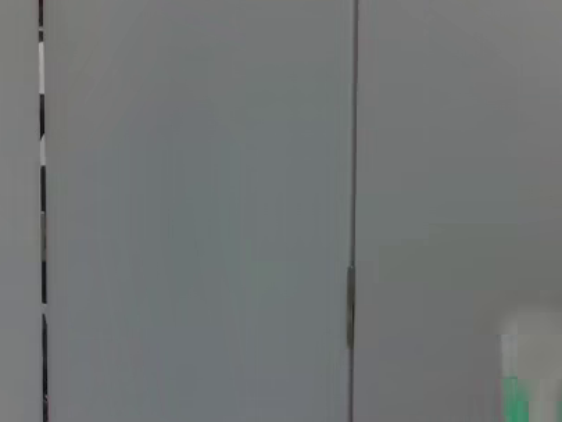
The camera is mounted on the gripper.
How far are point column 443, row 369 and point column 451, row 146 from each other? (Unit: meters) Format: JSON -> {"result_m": 0.117}
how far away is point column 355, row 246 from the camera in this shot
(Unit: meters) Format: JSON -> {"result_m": 0.479}
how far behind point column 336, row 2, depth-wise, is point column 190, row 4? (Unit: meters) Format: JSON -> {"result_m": 0.107}
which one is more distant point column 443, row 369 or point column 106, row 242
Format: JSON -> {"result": "point column 106, row 242"}
